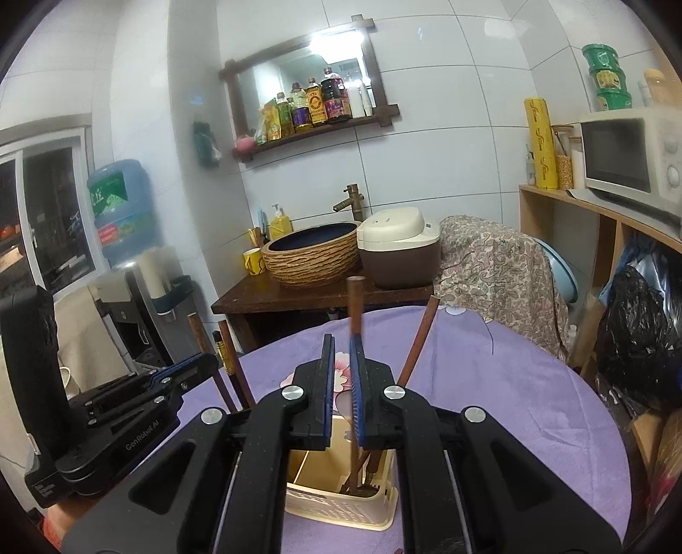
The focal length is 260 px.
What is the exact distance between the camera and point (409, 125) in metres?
0.938

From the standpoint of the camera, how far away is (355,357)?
104 mm

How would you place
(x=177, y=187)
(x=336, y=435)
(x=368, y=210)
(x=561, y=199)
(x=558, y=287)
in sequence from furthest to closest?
(x=368, y=210) > (x=177, y=187) > (x=558, y=287) > (x=561, y=199) > (x=336, y=435)

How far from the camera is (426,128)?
3.046 ft

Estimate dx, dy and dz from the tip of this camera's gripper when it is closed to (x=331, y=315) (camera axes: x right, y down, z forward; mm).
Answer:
(-41, 131, 942)

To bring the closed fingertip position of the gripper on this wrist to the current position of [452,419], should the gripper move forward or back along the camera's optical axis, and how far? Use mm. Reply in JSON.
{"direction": "back", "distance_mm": 61}

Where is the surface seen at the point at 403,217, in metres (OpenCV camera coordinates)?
(0.173, -0.161, 0.705)

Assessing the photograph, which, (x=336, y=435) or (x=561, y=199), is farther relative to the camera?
(x=561, y=199)

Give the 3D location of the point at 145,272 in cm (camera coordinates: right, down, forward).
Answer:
(-67.8, -0.8, 72.3)

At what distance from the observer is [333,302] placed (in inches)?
30.61

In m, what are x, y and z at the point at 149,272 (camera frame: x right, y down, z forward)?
(-0.658, -0.007, 0.725)

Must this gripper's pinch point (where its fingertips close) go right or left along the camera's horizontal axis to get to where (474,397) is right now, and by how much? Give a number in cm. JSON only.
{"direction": "right", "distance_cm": 19.4}

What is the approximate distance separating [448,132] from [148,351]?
155.8 centimetres

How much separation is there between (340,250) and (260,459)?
30.26 inches

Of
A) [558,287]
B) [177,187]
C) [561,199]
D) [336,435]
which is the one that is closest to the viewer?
[336,435]

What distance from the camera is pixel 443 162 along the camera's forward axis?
0.969 metres

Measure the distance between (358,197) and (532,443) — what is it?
0.981 meters

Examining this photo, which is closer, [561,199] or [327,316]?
[561,199]

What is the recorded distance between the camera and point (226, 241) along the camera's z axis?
1048mm

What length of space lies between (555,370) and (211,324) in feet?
3.858

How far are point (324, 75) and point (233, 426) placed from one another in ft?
4.035

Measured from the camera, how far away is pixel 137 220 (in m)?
0.762

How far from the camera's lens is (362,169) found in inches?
41.45

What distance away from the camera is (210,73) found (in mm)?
873

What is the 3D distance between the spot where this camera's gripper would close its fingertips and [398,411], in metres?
0.061

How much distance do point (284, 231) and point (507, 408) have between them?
1.083m

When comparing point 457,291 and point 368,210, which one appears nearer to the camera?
point 457,291
